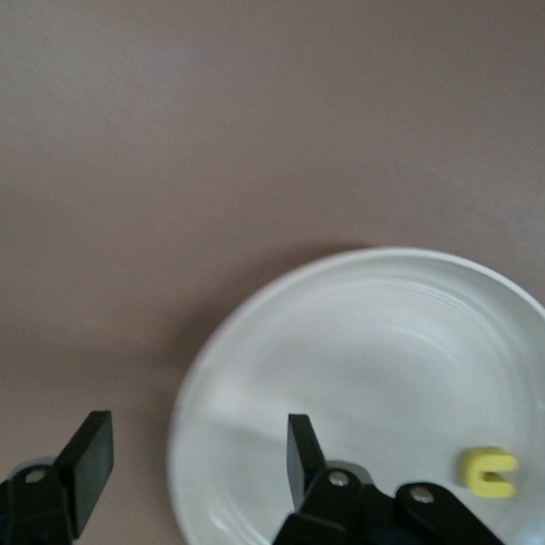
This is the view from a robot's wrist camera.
[request] How far past the fingertips, in the pointing direction, is the beige plate at column 376, row 329?
A) 3 cm
B) 5 cm
C) 1 cm
D) 11 cm
[reply] B
[request] gripper has to go right for the beige plate at column 376, row 329?
A) No
B) Yes
[reply] B
[request] What vertical offset, in the gripper frame, lies between the beige plate at column 376, row 329 and the gripper's approach axis?
A) 3 cm down
B) 3 cm up
[reply] B
